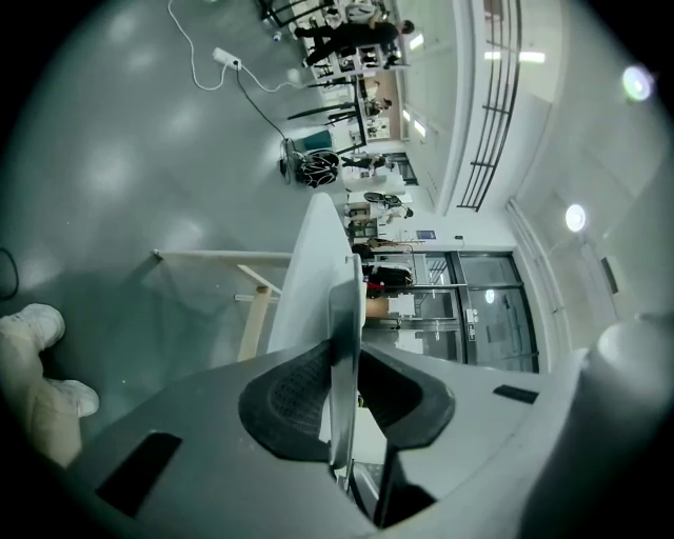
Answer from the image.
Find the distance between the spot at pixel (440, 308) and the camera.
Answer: approx. 113.2 in
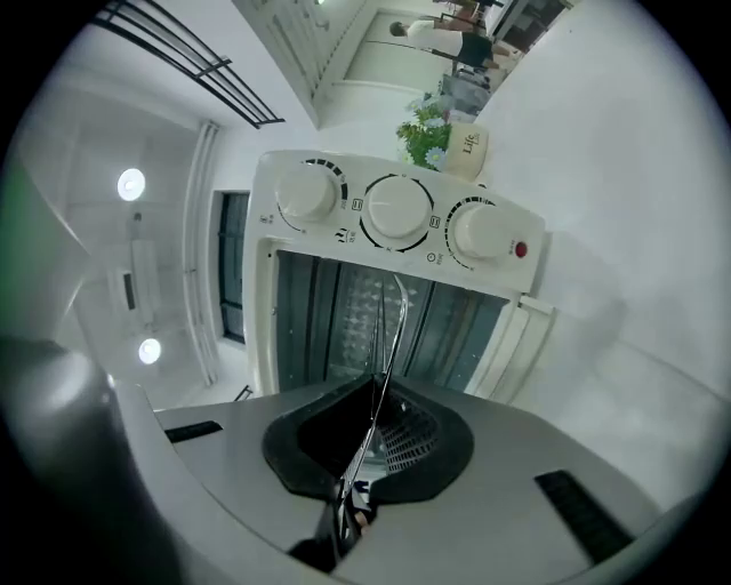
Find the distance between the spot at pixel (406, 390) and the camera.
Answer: approx. 3.3 in
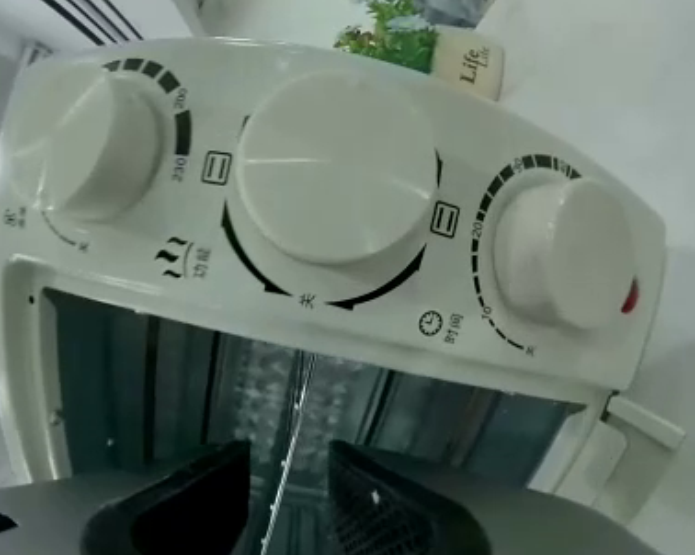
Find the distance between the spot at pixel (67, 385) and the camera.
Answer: approx. 2.8 in
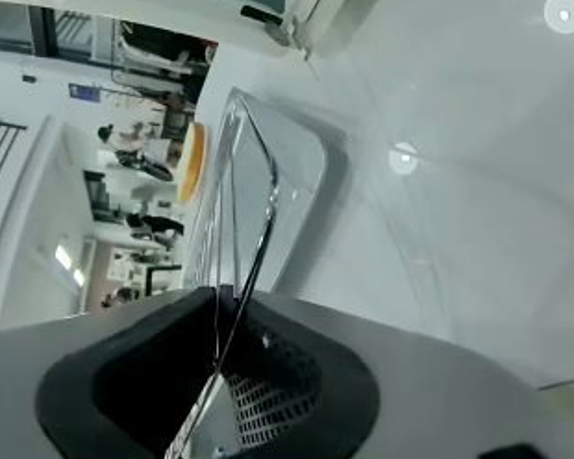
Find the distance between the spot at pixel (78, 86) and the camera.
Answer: approx. 100.9 in
